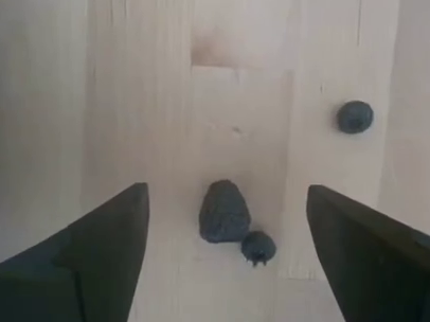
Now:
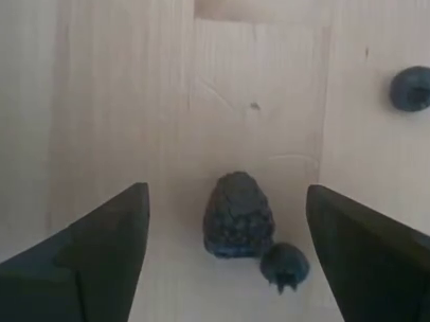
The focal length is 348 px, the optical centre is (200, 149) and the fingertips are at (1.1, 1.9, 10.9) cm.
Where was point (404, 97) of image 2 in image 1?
[346, 123]
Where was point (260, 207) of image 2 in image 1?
[239, 204]
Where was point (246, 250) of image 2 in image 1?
[229, 236]
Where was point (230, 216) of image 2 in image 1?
[218, 212]
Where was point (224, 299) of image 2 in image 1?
[213, 273]
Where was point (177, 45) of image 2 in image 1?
[178, 85]
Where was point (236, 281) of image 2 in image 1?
[223, 260]
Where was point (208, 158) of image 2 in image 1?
[202, 169]
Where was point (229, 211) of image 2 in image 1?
[217, 208]
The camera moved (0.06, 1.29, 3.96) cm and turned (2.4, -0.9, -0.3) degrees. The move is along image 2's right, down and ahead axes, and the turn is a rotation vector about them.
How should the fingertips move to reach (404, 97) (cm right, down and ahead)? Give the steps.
Match in image 1: (346, 123)
Lens distortion: small
Corrected for the turn = (346, 123) rotated by (-2.4, 0.9, 0.3) degrees = (352, 138)
Disparity in x = 352 - 404 = -52 px
Pixels from centre = 352 - 200 = 152 px
Depth = (focal length * move right - pixels from centre * move ahead) / disparity = (348 * 0.06 - 152 * 3.96) / (-52) = (20.88 - 601.92) / (-52) = -581.04 / (-52) = 11.2 cm
Right of the camera = (x - centre x) * depth / focal length = (404 - 200) * 11.2 / 348 = 6.6 cm
Down from the camera = (y - centre y) * depth / focal length = (97 - 149) * 11.2 / 348 = -1.7 cm
From the fingertips = (right, down, depth) - fingertips = (6.6, -1.7, 11.2) - (1.1, 1.9, 10.9) = (5.5, -3.6, 0.3) cm
Between the fingers? no
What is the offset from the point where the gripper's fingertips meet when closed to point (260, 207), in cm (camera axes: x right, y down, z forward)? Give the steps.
Match in image 1: (239, 204)
Lens distortion: small
Corrected for the turn = (239, 204) rotated by (-2.4, 0.9, 0.3) degrees = (245, 219)
Disparity in x = 245 - 260 = -15 px
Pixels from centre = 245 - 200 = 45 px
Depth = (focal length * move right - pixels from centre * move ahead) / disparity = (348 * 0.06 - 45 * 3.96) / (-15) = (20.88 - 178.2) / (-15) = -157.32 / (-15) = 10.5 cm
Right of the camera = (x - centre x) * depth / focal length = (260 - 200) * 10.5 / 348 = 1.8 cm
Down from the camera = (y - centre y) * depth / focal length = (207 - 149) * 10.5 / 348 = 1.8 cm
From the fingertips = (right, down, depth) - fingertips = (1.8, 1.8, 10.5) - (1.1, 1.9, 10.9) = (0.7, -0.1, -0.4) cm
Between the fingers? yes
